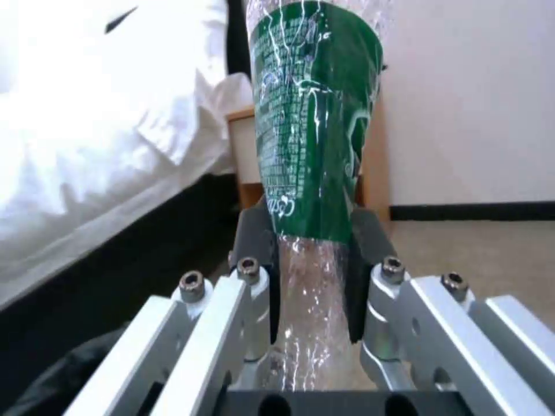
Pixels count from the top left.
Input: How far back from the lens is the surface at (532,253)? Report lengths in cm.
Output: About 77.8 centimetres
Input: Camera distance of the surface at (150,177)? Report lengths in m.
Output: About 0.642 metres
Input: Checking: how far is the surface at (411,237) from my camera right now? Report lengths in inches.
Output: About 38.2 inches
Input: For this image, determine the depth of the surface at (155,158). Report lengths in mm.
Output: About 648 millimetres
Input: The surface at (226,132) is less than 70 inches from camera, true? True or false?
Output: True
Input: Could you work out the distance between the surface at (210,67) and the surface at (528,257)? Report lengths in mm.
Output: About 1047 millimetres
